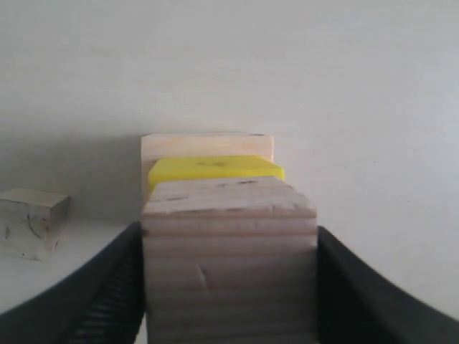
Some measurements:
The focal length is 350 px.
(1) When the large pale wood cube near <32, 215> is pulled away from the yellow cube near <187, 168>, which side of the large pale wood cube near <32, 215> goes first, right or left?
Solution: left
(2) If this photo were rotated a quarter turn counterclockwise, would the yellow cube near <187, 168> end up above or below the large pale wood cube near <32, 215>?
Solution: above
